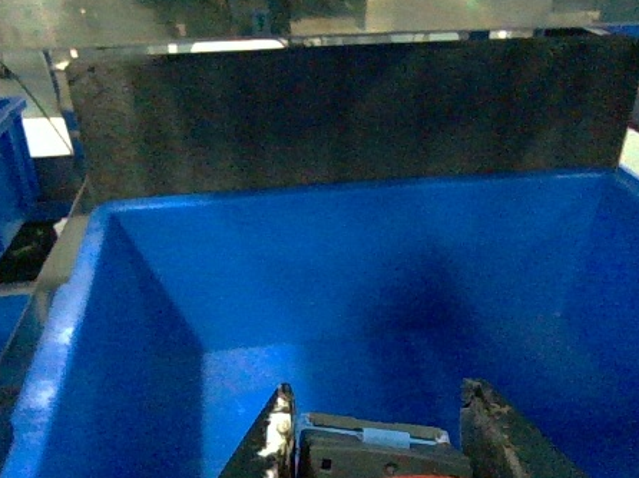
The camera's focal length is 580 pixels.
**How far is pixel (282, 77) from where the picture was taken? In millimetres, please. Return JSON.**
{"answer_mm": 460}

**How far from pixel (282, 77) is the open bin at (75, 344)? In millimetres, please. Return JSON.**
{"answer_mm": 250}

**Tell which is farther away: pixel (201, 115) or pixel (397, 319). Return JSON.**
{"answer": "pixel (397, 319)"}

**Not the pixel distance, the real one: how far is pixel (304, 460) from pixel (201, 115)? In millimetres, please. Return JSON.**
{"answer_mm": 406}

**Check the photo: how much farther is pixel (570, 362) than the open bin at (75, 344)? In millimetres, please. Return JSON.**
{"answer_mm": 207}

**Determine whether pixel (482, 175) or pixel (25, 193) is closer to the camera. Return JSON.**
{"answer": "pixel (482, 175)"}

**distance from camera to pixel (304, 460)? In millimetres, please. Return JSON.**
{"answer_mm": 90}

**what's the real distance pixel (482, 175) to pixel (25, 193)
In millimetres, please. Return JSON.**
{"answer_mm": 701}

